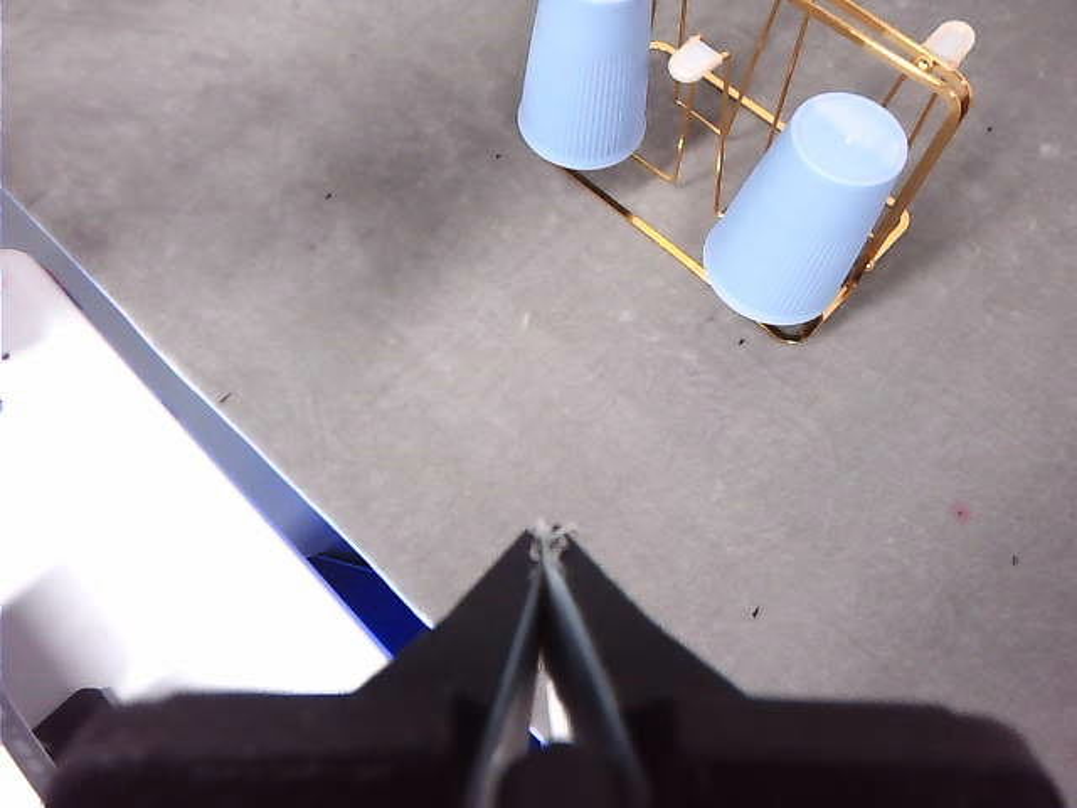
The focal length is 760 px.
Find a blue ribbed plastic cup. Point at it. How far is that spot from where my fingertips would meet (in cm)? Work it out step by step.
Where the fingertips would meet: pixel (551, 548), depth ≈ 13.4 cm
Blue ribbed plastic cup: pixel (783, 248), depth ≈ 38.4 cm
Ahead = object depth - fingertip depth = 38.4 - 13.4 = 25.0 cm
Right of the fingertips ≈ 11.7 cm
Down from the fingertips ≈ -10.3 cm
Straight-line distance = √(ahead² + right² + down²) = √(25.0² + 11.7² + (-10.3)²) = 29.5 cm
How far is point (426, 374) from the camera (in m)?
0.478
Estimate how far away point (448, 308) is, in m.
0.493
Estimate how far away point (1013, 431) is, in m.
0.450
